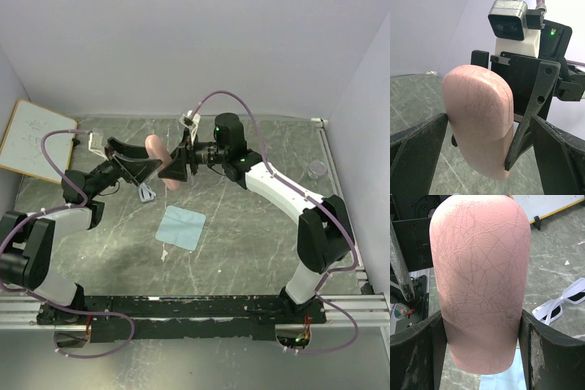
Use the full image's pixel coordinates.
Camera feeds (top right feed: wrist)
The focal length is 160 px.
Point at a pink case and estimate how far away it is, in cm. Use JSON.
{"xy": [478, 122], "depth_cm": 13.0}
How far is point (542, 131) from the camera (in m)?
0.111
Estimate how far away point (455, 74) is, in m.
0.118
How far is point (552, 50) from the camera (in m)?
0.243
